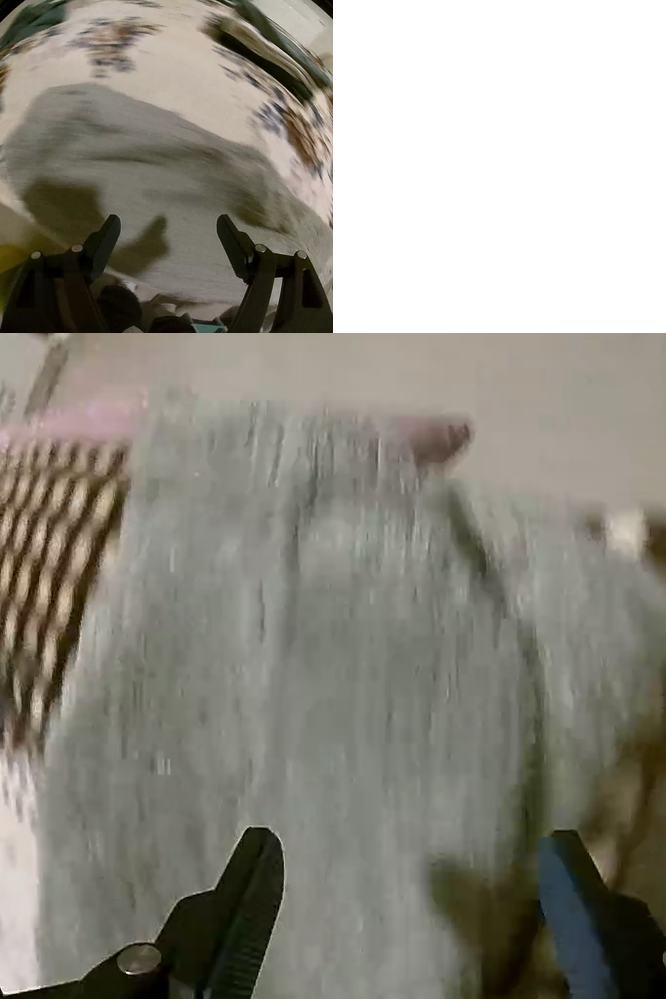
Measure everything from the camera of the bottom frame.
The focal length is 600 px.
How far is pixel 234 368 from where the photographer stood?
999 millimetres

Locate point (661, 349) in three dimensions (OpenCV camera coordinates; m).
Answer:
(0.378, -0.387, 0.573)

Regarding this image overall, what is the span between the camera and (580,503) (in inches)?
24.30

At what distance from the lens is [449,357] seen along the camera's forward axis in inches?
29.24

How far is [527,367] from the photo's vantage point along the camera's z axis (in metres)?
0.674

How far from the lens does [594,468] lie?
61.4 cm

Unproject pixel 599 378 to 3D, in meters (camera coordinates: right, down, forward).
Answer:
(0.311, -0.353, 0.618)

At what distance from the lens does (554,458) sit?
642 mm

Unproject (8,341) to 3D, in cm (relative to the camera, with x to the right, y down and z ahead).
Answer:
(-102.5, -98.5, 145.9)

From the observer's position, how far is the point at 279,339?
3.103ft

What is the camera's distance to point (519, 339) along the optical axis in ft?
2.247

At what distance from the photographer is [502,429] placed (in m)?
0.685
